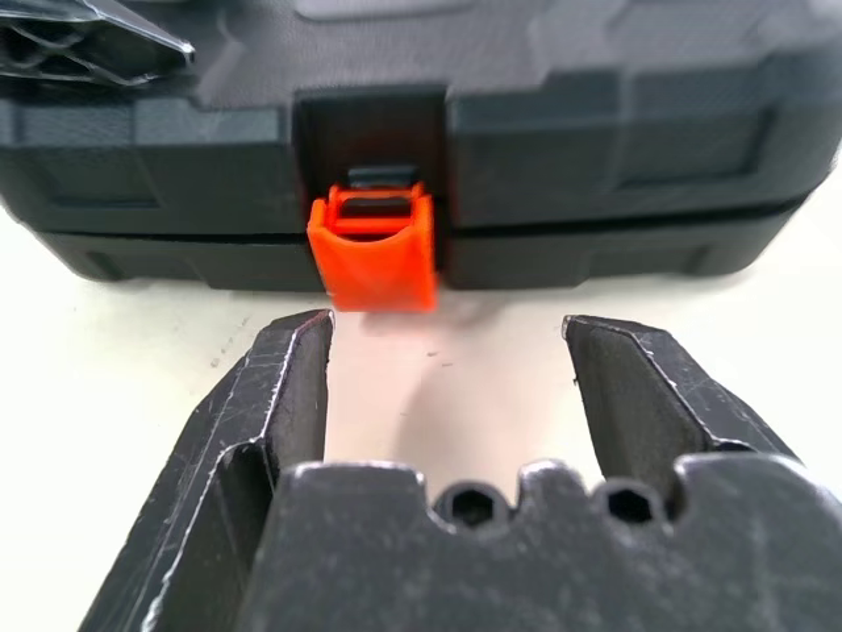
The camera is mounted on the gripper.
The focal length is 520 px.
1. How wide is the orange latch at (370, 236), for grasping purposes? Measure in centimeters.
2.8 centimeters
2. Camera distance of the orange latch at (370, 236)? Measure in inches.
4.8 inches
